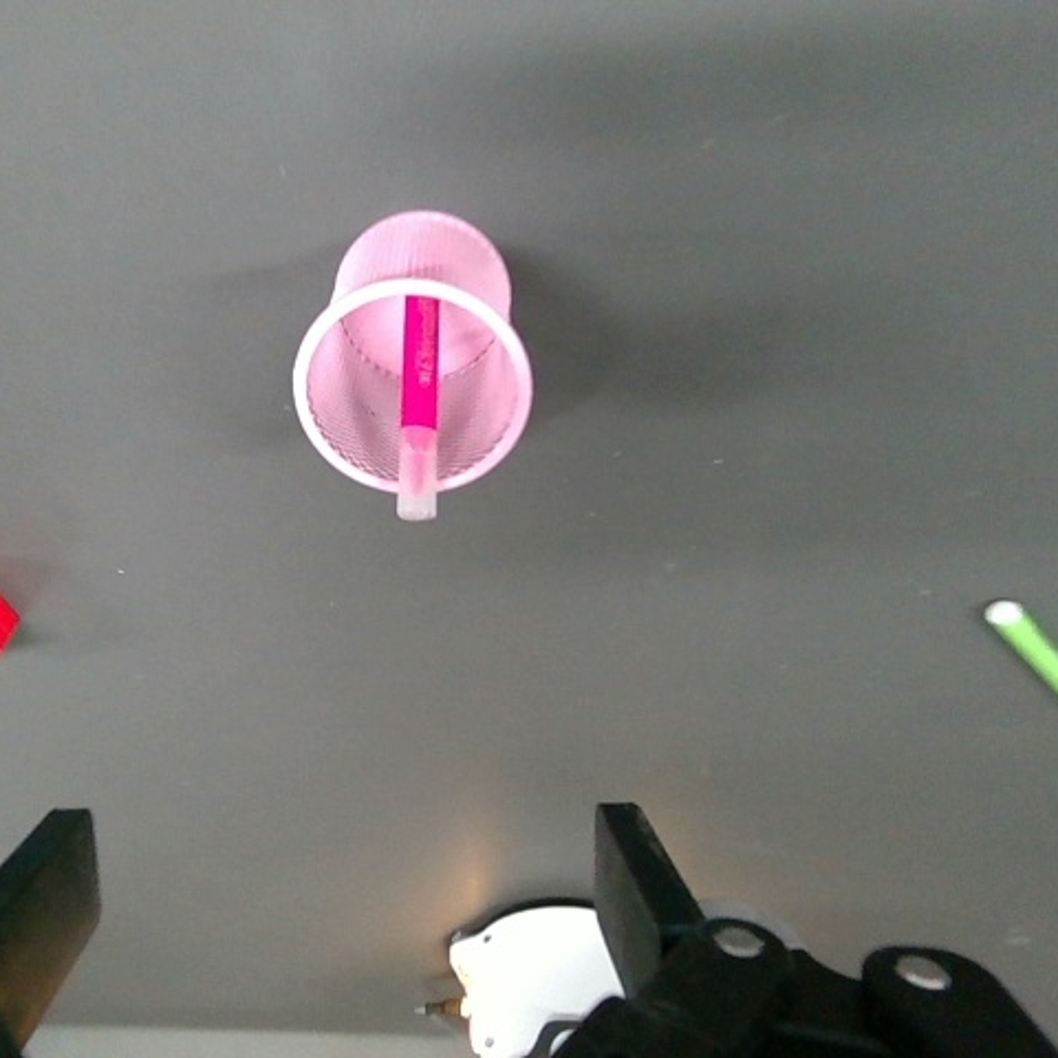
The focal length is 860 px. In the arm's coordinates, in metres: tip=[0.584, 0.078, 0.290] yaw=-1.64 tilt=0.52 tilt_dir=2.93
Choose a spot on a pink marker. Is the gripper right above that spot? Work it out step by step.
Pink marker: at (417, 406)
Spot straight below the gripper: (418, 383)
Gap right in the image ~ 0.000 m
Gap up in the image ~ -0.007 m
Image right, in the arm's axes = (cos(yaw), sin(yaw)) = (cos(-1.64), sin(-1.64)) = (-0.069, -0.998)
Image up, in the arm's axes = (-sin(yaw), cos(yaw)) = (0.998, -0.069)
Move = gap right * image right + gap up * image up = 0.000 * (-0.069, -0.998) + (-0.007) * (0.998, -0.069) = (-0.007, 0.000) m
Goal = tip + move = (0.584, 0.078) + (-0.007, 0.000) = (0.577, 0.078) m
Length of the move = sqrt((-0.007)**2 + 0.000**2) = 0.007 m
Lined up (within 0.02 m)? 0.007 < 0.02, so yes
